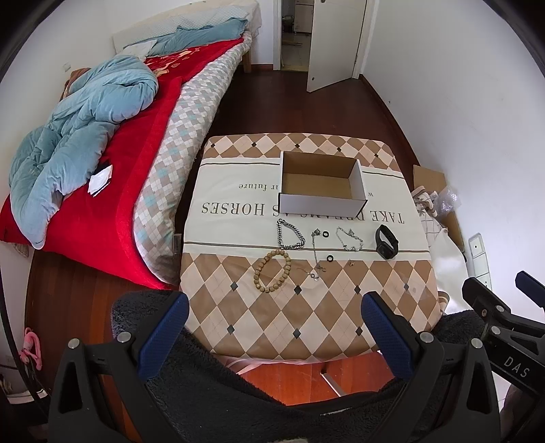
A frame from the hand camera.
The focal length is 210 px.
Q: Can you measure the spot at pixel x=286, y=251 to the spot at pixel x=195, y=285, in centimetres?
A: 19.4 cm
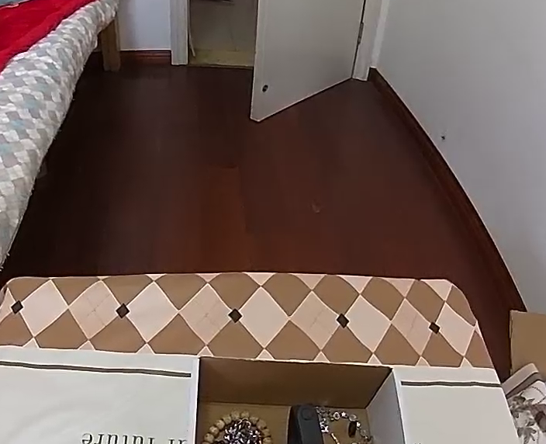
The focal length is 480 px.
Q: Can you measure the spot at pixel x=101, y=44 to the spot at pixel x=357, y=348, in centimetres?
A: 193.2 cm
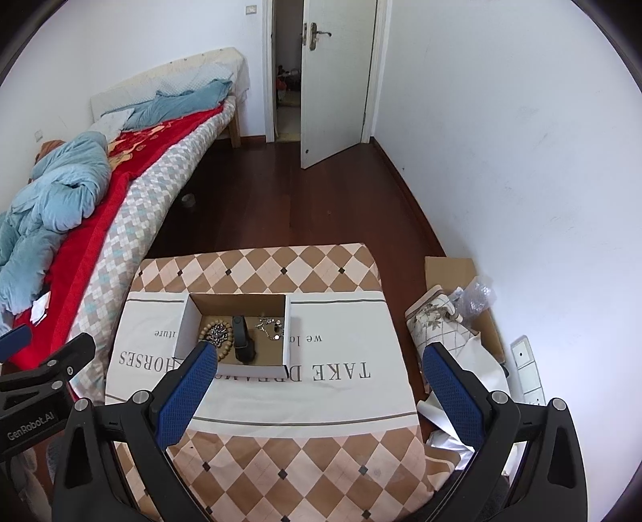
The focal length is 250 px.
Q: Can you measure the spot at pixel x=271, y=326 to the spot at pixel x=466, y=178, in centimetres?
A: 95.6 cm
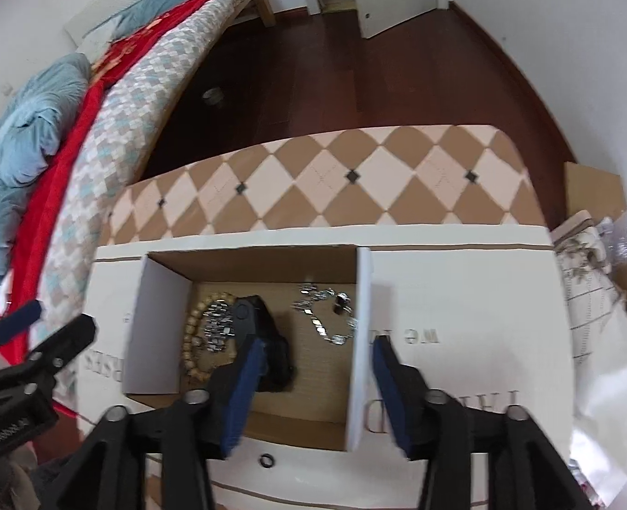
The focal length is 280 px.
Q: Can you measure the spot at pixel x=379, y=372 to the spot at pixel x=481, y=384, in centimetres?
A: 14.4 cm
